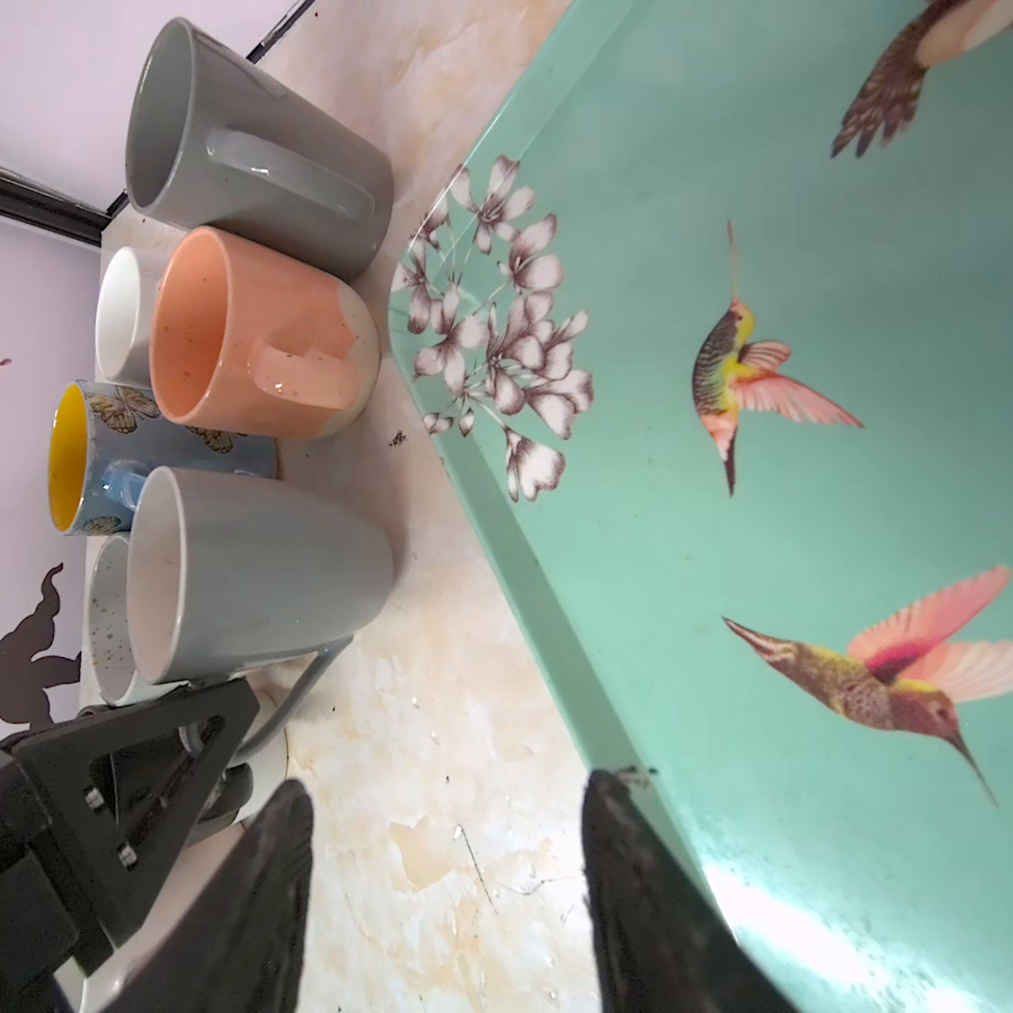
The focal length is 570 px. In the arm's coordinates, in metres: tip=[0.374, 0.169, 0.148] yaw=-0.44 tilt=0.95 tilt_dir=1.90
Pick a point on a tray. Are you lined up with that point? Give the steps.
Tray: pixel (970, 262)
Where the gripper would land if it went straight down: (708, 692)
Gap right in the picture ≈ 0.076 m
Gap up in the picture ≈ 0.111 m
Picture right, in the arm's axes = (cos(yaw), sin(yaw)) = (cos(-0.44), sin(-0.44)) = (0.905, -0.426)
Picture up, in the arm's axes = (-sin(yaw), cos(yaw)) = (0.426, 0.905)
Move = gap right × picture right + gap up × picture up = 0.076 × (0.905, -0.426) + 0.111 × (0.426, 0.905) = (0.116, 0.068) m
Target = tip + move = (0.374, 0.169) + (0.116, 0.068) = (0.490, 0.237) m
Length of the move = √(0.116² + 0.068²) = 0.134 m
Lined up (within 0.02 m)? 0.134 ≥ 0.02, so no
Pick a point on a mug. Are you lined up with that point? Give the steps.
Mug: pixel (259, 579)
Where the gripper would land if it went straight down: (708, 692)
Gap right in the picture ≈ -0.145 m
Gap up in the picture ≈ 0.035 m
Picture right, in the arm's axes = (cos(yaw), sin(yaw)) = (cos(-0.44), sin(-0.44)) = (0.905, -0.426)
Picture up, in the arm's axes = (-sin(yaw), cos(yaw)) = (0.426, 0.905)
Move = gap right × picture right + gap up × picture up = -0.145 × (0.905, -0.426) + 0.035 × (0.426, 0.905) = (-0.116, 0.093) m
Target = tip + move = (0.374, 0.169) + (-0.116, 0.093) = (0.258, 0.262) m
Length of the move = √((-0.116)² + 0.093²) = 0.149 m
Lined up (within 0.02 m)? 0.149 ≥ 0.02, so no
